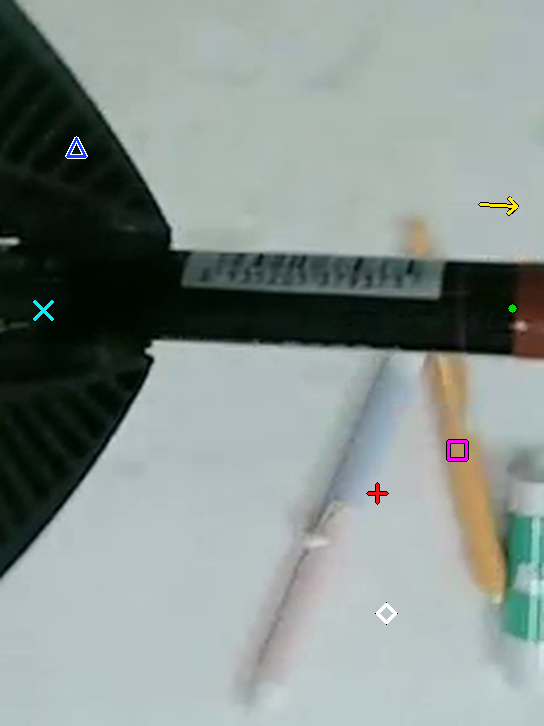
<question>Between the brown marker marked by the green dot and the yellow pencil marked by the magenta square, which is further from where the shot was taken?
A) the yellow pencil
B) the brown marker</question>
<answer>A</answer>
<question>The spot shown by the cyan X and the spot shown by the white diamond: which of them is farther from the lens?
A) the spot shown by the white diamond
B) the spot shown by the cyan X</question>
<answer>A</answer>
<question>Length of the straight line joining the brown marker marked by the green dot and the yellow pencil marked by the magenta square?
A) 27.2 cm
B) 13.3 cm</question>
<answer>A</answer>
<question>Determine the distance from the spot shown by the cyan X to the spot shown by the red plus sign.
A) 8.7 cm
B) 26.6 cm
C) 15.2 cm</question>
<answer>B</answer>
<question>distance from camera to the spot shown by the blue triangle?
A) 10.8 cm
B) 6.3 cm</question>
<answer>A</answer>
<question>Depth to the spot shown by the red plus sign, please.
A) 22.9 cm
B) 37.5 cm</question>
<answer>B</answer>
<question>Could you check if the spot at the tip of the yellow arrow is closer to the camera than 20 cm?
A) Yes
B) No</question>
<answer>B</answer>
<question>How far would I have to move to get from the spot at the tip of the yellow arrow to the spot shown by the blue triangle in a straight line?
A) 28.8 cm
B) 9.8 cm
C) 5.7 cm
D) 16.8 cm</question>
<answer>A</answer>
